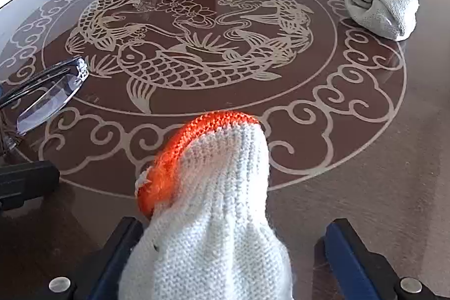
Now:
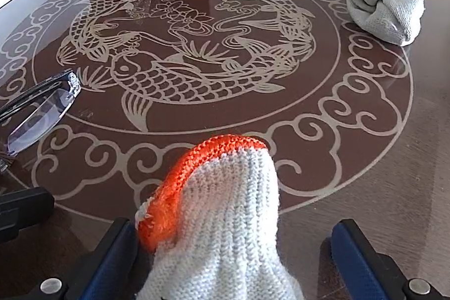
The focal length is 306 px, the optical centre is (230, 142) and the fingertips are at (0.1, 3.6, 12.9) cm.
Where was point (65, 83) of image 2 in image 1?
[74, 69]
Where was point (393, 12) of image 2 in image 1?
[387, 7]
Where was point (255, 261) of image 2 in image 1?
[243, 219]
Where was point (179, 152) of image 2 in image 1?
[179, 130]
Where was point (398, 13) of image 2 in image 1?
[392, 9]
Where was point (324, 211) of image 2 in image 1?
[315, 188]
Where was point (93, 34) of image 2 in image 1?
[100, 25]
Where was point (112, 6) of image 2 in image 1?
[120, 0]
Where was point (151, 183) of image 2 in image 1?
[152, 159]
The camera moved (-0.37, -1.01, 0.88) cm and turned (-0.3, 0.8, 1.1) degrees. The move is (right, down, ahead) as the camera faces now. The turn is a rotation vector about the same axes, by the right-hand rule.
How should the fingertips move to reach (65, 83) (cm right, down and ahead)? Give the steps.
In image 1: (74, 69)
Lens distortion: too large to triangulate
Depth by eye ≈ 15.5 cm
Right of the camera ≈ -9.5 cm
Down from the camera ≈ -3.4 cm
From the fingertips = (right, down, depth) - fingertips = (-9.5, -3.4, 15.5) - (0.1, 3.6, 12.9) = (-9.6, -7.0, 2.6) cm
Is that point where the fingertips would close? no
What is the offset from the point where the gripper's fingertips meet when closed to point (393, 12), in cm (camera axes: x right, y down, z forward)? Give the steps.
In image 1: (387, 7)
Lens distortion: large, but it has little effect on this depth
With the camera's turn undone = (387, 7) rotated by (0.3, -0.8, -1.1) degrees = (379, 3)
Disparity in x = 379 - 393 = -14 px
Pixels from centre = 379 - 230 = 149 px
Depth = (focal length · move right - pixels from centre · move ahead) / disparity = (306 · (-0.37) - 149 · 0.88) / (-14) = (-113.22 - 131.12) / (-14) = -244.34 / (-14) = 17.5 cm
Right of the camera ≈ 11.2 cm
Down from the camera ≈ -9.0 cm
From the fingertips = (right, down, depth) - fingertips = (11.2, -9.0, 17.5) - (0.1, 3.6, 12.9) = (11.1, -12.6, 4.6) cm
Is that point where the fingertips would close? no
